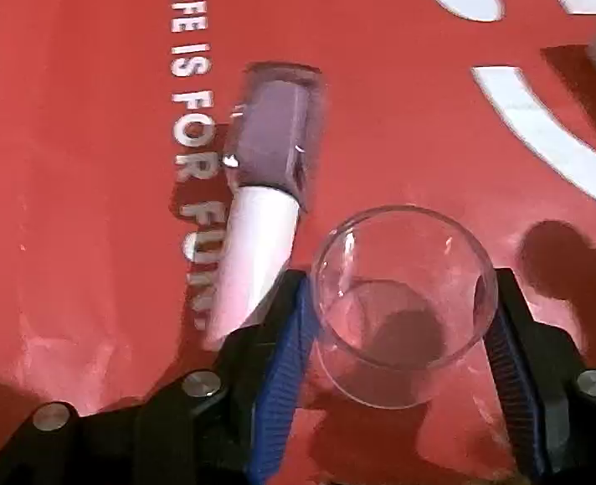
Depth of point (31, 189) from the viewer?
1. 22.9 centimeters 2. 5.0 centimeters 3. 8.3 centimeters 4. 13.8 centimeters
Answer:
4. 13.8 centimeters
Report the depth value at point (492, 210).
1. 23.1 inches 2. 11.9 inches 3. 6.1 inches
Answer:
3. 6.1 inches
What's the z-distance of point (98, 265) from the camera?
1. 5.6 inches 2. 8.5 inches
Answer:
1. 5.6 inches
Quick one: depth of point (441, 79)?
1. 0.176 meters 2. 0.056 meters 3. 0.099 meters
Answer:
1. 0.176 meters
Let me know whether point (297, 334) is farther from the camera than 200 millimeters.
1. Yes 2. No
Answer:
2. No
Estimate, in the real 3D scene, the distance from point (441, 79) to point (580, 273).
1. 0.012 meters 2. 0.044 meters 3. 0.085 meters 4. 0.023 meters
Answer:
3. 0.085 meters
